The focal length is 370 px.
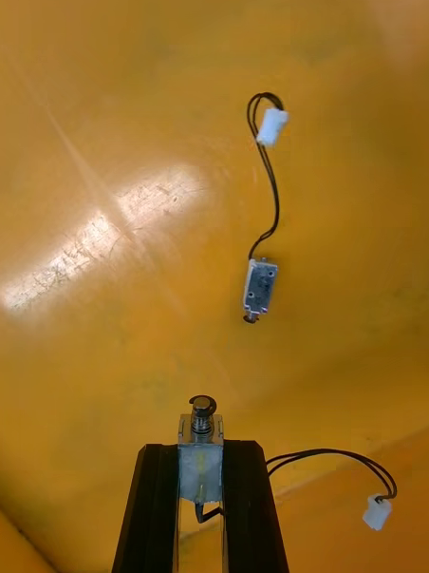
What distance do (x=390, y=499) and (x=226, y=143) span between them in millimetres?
164

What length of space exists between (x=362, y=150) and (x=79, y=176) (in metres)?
0.113

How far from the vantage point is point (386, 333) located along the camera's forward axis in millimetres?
164

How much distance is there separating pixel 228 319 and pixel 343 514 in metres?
0.100

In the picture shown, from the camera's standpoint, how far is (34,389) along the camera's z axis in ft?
0.592

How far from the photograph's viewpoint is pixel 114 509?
201 millimetres

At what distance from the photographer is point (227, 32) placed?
5.27 inches

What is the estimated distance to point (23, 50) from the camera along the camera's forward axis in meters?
0.138

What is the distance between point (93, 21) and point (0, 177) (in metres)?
0.071

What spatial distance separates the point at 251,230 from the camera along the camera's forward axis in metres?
0.154

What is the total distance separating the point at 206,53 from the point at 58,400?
0.167 meters

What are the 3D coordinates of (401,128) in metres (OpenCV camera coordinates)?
(0.071, -0.060, 0.141)

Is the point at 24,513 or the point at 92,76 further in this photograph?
the point at 24,513

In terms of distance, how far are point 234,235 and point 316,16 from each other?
0.084 metres

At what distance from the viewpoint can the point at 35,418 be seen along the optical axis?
0.609 ft

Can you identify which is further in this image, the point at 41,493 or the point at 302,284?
the point at 41,493

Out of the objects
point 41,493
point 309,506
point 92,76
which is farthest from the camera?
point 41,493

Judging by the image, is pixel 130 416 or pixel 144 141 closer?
pixel 144 141

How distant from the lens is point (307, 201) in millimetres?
150

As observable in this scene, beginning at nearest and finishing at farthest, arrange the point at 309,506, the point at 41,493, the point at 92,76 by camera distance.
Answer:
1. the point at 92,76
2. the point at 309,506
3. the point at 41,493

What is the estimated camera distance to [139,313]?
0.167 m

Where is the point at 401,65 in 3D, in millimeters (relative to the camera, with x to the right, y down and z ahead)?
(68, -81, 134)

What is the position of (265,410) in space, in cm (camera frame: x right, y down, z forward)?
(2.4, 5.8, 17.8)
